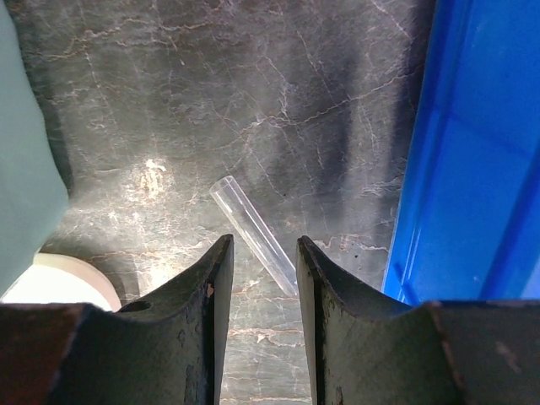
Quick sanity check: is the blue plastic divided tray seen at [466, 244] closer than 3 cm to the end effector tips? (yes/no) No.
